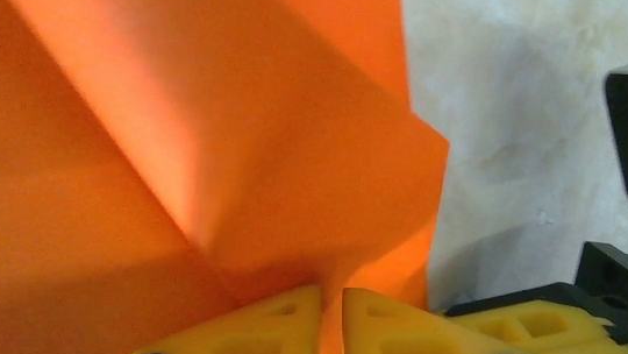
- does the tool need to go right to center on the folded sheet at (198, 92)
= No
